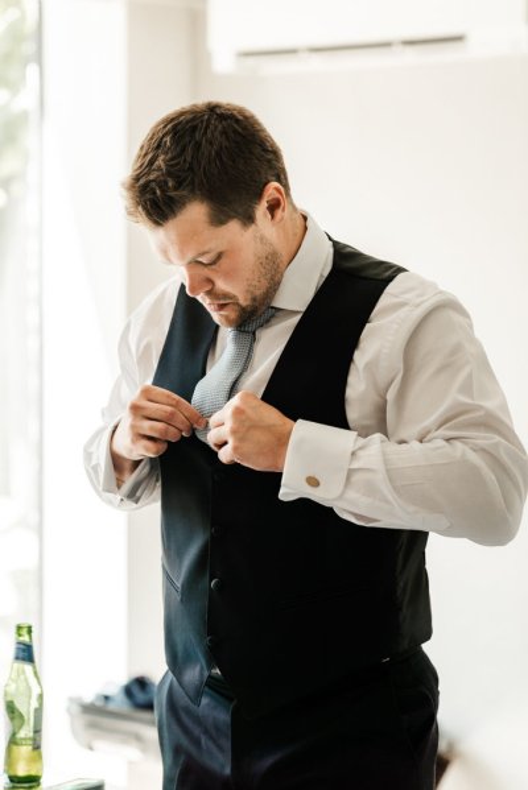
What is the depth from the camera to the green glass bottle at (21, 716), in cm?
231.7
